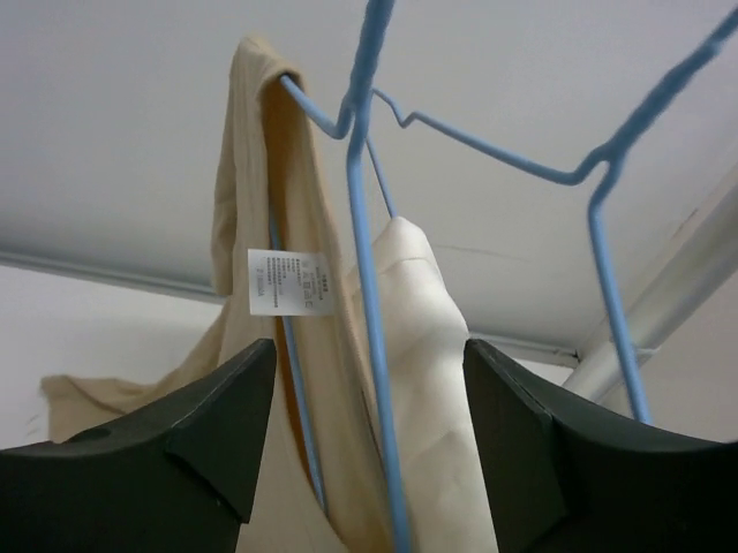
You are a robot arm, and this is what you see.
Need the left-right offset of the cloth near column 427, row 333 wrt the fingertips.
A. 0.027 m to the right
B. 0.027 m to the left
A

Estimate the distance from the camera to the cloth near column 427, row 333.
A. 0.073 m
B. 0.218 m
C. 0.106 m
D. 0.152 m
B

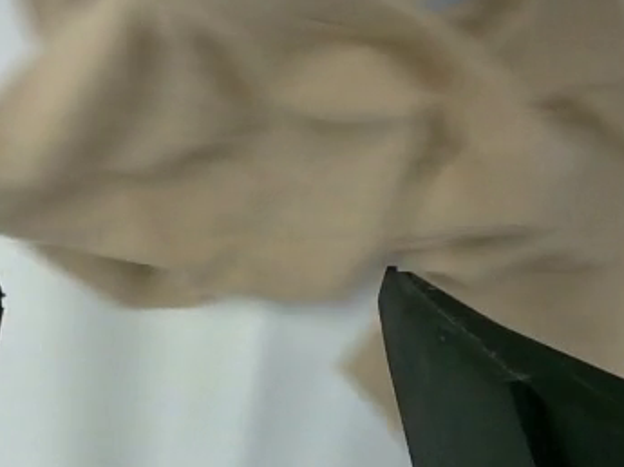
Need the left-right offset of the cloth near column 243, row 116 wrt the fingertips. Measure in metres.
0.017 m to the right

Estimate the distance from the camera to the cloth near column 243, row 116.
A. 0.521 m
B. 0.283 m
B

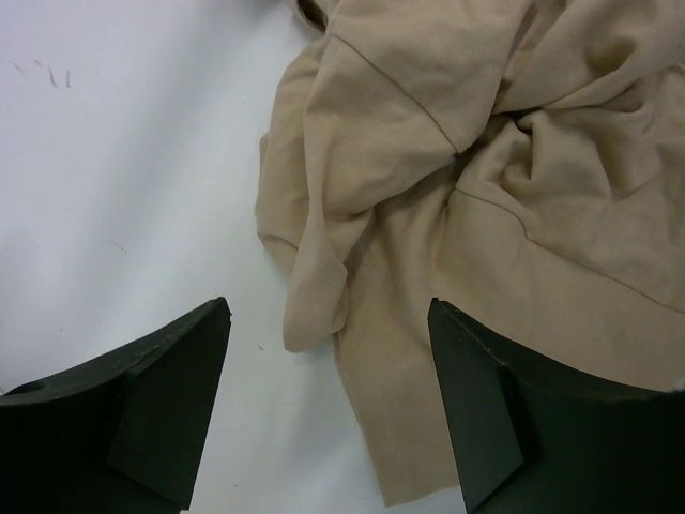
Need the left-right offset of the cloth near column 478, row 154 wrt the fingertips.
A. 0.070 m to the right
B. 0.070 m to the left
A

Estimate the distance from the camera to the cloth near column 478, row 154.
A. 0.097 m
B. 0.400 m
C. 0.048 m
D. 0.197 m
D

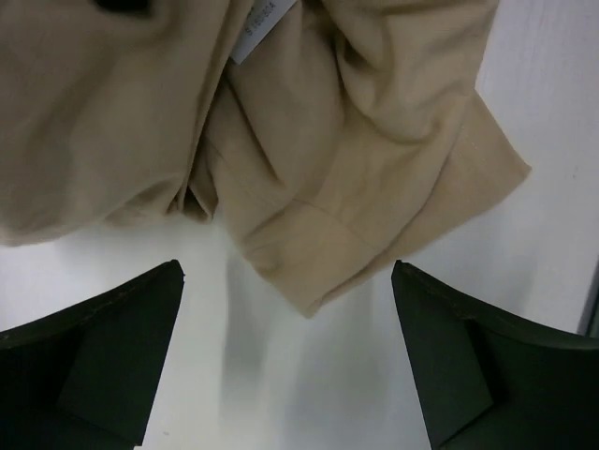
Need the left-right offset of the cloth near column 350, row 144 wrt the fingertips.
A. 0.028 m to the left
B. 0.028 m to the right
B

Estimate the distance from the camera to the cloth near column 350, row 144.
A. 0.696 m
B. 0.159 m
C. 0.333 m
B

